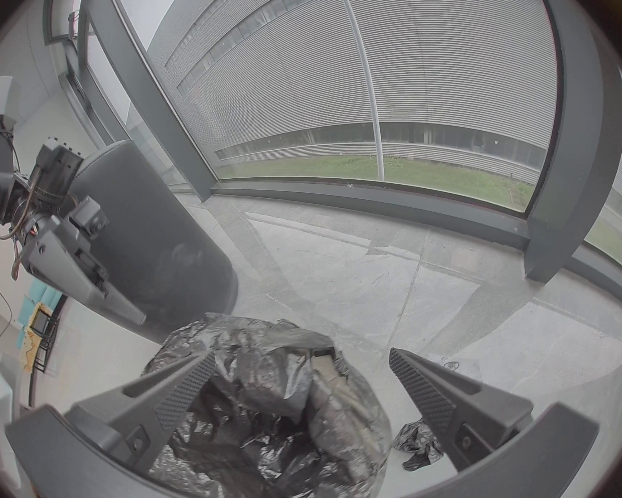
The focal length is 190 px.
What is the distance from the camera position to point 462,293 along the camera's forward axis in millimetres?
294

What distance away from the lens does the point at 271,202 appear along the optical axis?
0.718 meters

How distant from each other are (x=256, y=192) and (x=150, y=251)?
57.2 centimetres

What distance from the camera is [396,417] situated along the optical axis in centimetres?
20.7

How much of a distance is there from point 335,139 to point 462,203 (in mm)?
372

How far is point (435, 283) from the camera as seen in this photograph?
0.328 metres

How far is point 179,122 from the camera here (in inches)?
29.11

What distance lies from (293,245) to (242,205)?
41.9 centimetres

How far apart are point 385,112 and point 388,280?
376 millimetres

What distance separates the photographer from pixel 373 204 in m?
0.482

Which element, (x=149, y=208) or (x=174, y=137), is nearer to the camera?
(x=149, y=208)

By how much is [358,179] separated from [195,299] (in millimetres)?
531

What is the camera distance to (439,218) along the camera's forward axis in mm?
388

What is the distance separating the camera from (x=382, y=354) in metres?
0.282

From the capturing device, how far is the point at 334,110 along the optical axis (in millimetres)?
410

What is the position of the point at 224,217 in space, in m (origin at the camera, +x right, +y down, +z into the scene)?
(-0.391, -0.144, 0.777)

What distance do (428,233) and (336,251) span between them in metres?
0.233

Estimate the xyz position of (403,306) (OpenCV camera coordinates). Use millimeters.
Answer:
(178, 109, 323)

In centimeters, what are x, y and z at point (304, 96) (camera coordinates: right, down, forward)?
(-1.1, -41.0, 41.6)

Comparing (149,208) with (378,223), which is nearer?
(149,208)

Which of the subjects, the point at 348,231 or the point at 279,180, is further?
the point at 279,180

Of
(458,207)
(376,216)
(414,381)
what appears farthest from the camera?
(376,216)

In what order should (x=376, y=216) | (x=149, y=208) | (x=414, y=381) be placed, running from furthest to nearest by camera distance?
(x=376, y=216)
(x=149, y=208)
(x=414, y=381)
